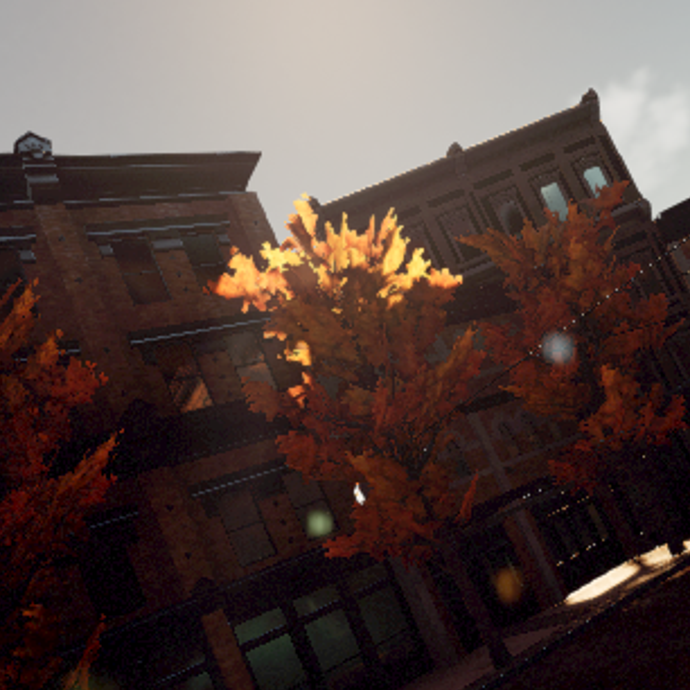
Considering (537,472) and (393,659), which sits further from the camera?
(537,472)

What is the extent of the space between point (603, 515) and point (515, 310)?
23.5 feet

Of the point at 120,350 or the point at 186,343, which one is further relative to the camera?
the point at 186,343

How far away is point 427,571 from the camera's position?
1768 centimetres

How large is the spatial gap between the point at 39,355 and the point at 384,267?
6595 mm

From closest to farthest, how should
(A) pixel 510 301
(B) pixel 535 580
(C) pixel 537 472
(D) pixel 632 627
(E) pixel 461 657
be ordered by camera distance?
1. (D) pixel 632 627
2. (E) pixel 461 657
3. (B) pixel 535 580
4. (C) pixel 537 472
5. (A) pixel 510 301

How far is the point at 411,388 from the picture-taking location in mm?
14119

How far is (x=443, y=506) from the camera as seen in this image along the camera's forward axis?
14206 millimetres

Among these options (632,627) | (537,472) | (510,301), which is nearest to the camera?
(632,627)

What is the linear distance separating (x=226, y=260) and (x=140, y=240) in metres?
2.19

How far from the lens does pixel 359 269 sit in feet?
49.5

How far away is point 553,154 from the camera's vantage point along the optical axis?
2496cm

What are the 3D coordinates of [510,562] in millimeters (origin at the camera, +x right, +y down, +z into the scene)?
(4685, 6096, 19168)

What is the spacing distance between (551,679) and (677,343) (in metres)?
14.6

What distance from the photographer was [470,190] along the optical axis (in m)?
24.7

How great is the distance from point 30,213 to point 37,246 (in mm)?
925

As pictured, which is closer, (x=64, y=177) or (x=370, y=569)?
(x=370, y=569)

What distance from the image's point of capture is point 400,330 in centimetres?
1502

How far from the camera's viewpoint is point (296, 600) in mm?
16666

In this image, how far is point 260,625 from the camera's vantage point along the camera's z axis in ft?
52.7

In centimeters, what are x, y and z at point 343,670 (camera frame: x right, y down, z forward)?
(0, 777, 1636)

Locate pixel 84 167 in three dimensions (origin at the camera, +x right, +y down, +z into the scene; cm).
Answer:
(-626, -419, 1946)

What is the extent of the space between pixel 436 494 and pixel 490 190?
13623mm
